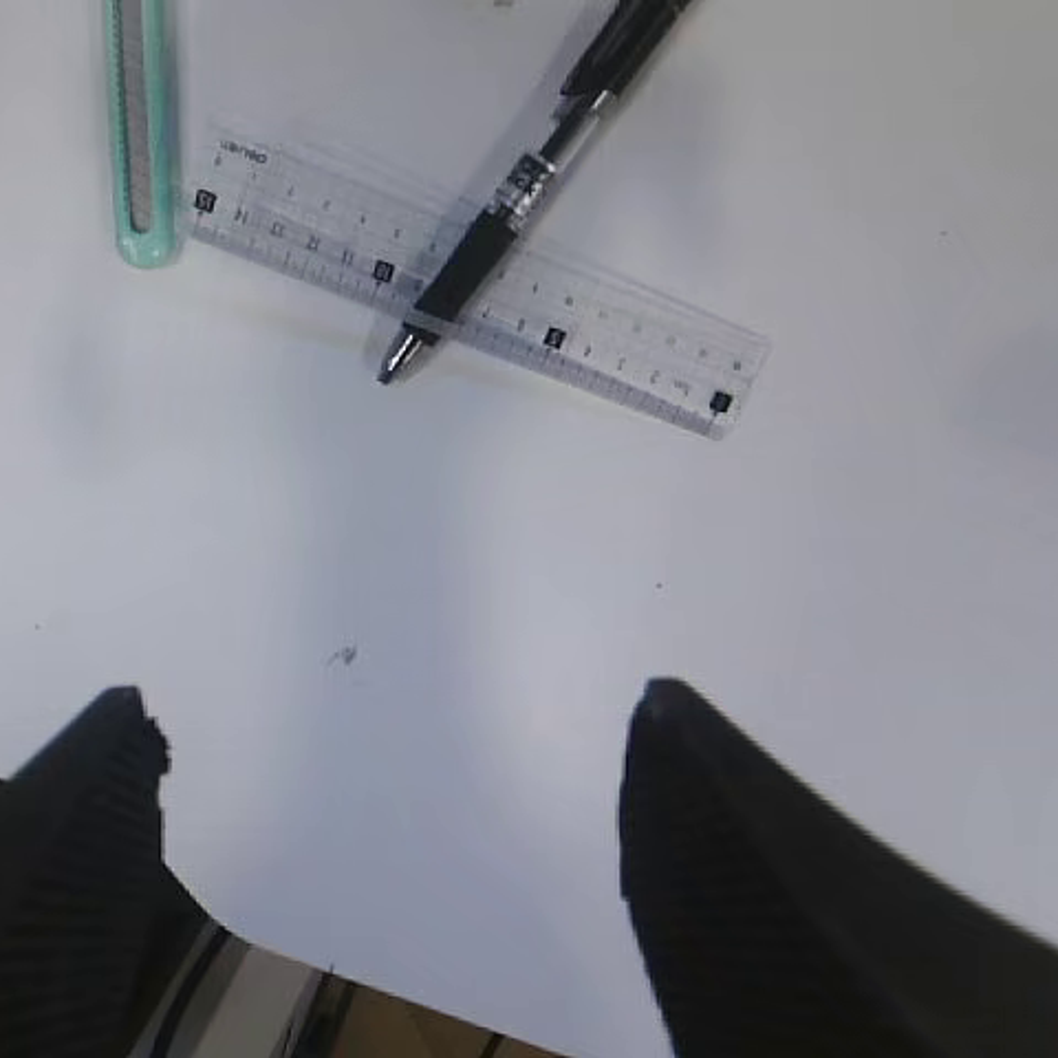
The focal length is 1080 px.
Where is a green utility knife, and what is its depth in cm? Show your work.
Position in the image: (150, 71)
Edges: (111, 135), (174, 132)
Span in the image = √((174 - 111)² + (135 - 132)²) = 63 px
True span ≈ 1.7 cm
Distance from the camera = focal length × true span / span in the image = 1080 × 1.7 / 63 = 29.1 cm
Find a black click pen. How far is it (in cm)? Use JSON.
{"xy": [591, 98], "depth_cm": 28.2}
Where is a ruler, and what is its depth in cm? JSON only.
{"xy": [292, 208], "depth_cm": 28.5}
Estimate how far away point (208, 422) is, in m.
0.313
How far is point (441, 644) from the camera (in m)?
0.317
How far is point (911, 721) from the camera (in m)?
0.309
